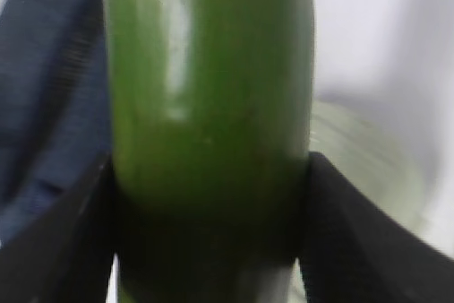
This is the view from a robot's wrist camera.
**Question:** tool tip to the cucumber at 206,43, distance please
(in inches) Tell me briefly.
**Answer:** roughly 2.1 inches

